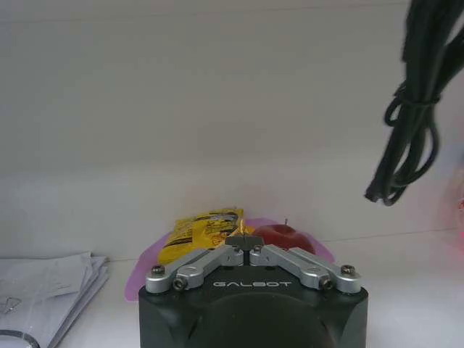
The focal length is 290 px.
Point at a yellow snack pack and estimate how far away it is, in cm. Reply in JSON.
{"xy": [206, 230], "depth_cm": 32.0}
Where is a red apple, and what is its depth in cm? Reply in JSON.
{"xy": [283, 235], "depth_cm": 29.8}
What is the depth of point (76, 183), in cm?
38.9
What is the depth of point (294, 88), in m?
0.371
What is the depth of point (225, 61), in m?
0.356
